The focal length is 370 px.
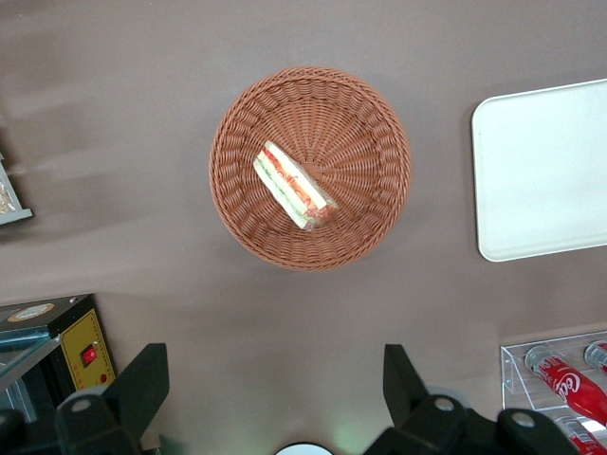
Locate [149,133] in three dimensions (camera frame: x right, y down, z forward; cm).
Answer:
(-24.5, -15.5, 57.2)

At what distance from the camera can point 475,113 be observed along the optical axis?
22.18 inches

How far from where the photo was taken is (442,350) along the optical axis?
2.176ft

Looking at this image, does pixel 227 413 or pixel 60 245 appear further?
pixel 227 413

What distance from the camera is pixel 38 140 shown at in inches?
22.54

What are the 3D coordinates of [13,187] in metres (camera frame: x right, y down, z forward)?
(-0.471, -0.073, 0.589)

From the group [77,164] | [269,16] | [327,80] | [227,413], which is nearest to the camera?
[327,80]

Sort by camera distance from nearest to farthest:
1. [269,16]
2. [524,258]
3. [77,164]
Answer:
[269,16]
[77,164]
[524,258]

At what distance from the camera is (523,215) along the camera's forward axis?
605 mm

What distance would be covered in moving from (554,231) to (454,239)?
0.548ft

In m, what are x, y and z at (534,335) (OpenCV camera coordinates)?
(0.411, 0.185, 0.658)

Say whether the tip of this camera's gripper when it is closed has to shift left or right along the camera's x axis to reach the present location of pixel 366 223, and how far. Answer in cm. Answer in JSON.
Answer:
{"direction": "right", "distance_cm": 10.7}

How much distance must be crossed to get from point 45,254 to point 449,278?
2.250ft

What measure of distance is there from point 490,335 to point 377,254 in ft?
0.857

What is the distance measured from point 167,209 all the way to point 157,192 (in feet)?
0.101

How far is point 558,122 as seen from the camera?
0.571 meters

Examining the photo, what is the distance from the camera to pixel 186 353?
0.661 metres

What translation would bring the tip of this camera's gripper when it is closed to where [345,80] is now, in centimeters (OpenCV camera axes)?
(6.6, -26.1, 33.8)

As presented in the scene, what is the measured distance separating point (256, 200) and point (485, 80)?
397 millimetres

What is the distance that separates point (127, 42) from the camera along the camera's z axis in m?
0.541

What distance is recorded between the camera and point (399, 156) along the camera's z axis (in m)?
0.531

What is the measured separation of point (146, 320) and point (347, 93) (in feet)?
1.659

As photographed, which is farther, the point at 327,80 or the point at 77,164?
the point at 77,164

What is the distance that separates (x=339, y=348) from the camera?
0.661 m

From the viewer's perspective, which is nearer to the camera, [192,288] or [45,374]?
[45,374]

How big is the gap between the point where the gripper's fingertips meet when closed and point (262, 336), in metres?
0.513

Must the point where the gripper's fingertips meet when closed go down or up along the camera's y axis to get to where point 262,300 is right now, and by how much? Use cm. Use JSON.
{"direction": "down", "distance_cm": 6.7}
